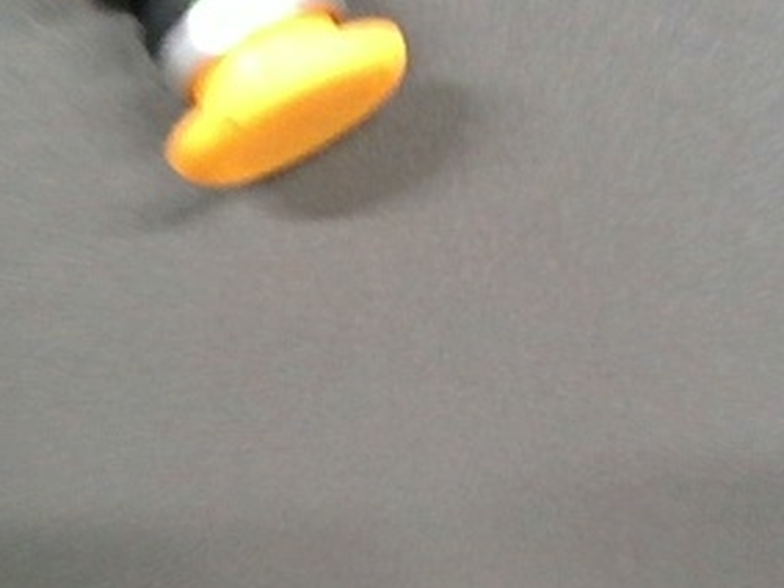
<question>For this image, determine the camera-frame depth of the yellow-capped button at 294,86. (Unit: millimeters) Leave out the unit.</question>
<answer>144</answer>
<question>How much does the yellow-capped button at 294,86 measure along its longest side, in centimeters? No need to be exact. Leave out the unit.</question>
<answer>4</answer>
